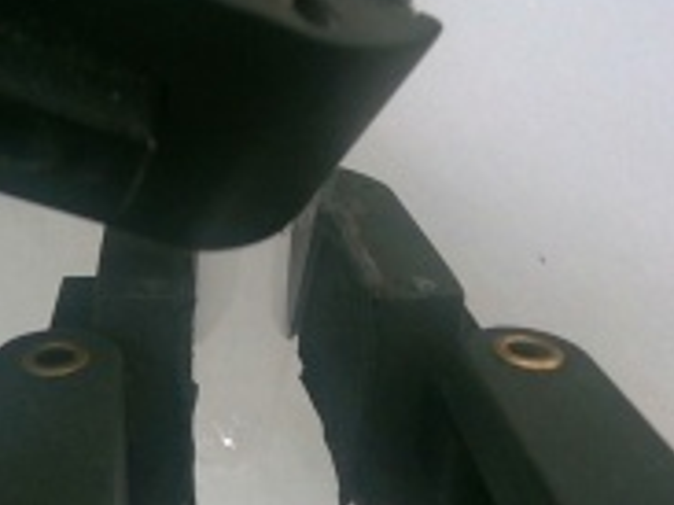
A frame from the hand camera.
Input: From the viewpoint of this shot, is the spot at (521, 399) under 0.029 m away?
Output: no
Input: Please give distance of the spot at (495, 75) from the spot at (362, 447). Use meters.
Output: 0.184 m
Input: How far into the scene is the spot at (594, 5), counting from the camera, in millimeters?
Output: 269 mm
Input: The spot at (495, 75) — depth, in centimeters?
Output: 24.7 cm
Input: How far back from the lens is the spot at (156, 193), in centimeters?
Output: 7.0 cm
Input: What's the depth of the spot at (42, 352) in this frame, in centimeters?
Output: 7.2 cm
